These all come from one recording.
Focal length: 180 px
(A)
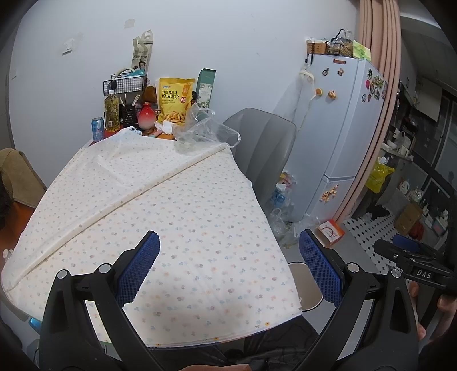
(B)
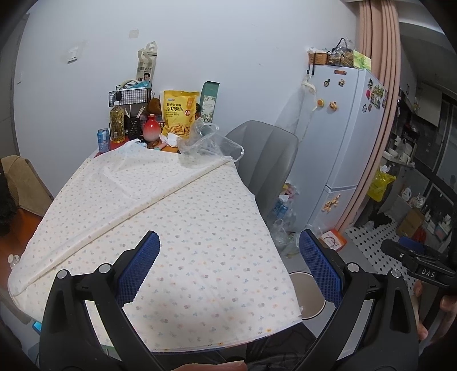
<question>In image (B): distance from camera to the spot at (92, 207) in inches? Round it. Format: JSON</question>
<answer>{"value_in": 15}</answer>
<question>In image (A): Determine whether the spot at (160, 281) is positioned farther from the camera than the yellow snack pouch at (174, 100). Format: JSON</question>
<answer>{"value": false}</answer>
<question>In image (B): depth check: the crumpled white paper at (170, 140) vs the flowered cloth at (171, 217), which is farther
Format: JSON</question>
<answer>{"value": "crumpled white paper"}</answer>
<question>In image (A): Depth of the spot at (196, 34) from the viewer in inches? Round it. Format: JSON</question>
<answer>{"value_in": 32}</answer>
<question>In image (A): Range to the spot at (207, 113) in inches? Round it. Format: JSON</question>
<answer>{"value_in": 22}</answer>
